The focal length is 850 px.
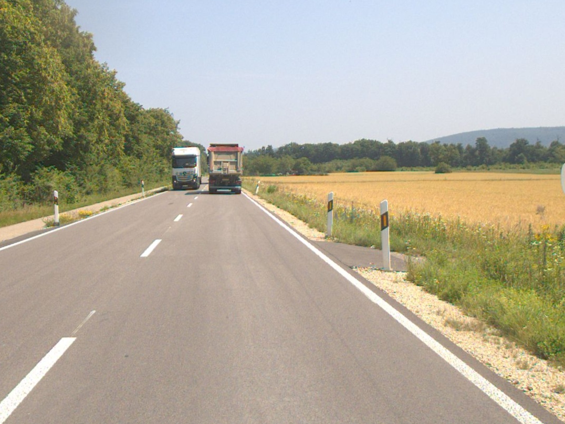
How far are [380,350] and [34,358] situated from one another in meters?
2.96

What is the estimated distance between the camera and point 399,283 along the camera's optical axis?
41.4ft

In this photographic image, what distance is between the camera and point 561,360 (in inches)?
303

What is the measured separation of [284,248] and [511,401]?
11716 mm

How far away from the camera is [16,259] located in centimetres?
1587

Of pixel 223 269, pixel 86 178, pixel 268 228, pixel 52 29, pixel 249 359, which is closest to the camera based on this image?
pixel 249 359

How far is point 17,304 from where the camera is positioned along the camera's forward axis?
10.1 meters

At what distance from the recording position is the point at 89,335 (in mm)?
8002

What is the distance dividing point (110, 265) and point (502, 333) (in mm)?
7476

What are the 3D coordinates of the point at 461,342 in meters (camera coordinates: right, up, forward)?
(1.68, -1.17, 8.14)

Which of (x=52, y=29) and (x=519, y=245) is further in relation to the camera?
(x=52, y=29)

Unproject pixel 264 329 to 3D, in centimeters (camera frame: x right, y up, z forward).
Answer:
(-18, -112, 853)

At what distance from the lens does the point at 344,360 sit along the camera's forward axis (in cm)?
713

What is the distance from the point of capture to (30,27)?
4228 centimetres

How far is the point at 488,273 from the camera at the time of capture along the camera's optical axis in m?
13.4

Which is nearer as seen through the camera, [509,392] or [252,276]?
[509,392]

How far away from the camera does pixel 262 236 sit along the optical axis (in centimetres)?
2078

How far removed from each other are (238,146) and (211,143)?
9.59m

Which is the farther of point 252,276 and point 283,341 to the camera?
point 252,276

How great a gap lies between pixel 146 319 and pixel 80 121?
172 ft

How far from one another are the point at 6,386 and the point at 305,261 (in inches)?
369

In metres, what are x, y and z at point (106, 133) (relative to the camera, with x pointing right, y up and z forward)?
(-14.38, 6.15, 68.69)

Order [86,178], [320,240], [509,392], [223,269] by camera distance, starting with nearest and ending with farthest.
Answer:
[509,392] < [223,269] < [320,240] < [86,178]
